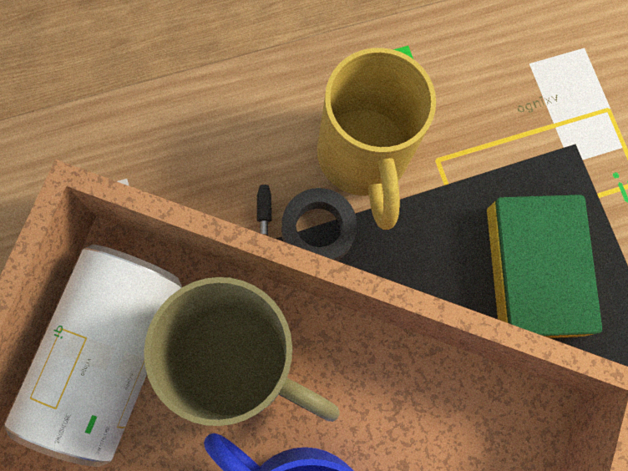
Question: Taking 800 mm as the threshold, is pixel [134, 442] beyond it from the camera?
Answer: no

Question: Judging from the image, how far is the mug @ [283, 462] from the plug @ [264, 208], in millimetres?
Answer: I get 183 mm.

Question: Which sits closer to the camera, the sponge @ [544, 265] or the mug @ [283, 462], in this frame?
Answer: Closer: the mug

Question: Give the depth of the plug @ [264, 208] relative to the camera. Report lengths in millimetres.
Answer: 503 mm.

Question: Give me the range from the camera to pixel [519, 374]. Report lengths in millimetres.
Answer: Close to 490 mm.

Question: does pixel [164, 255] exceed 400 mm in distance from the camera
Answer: yes

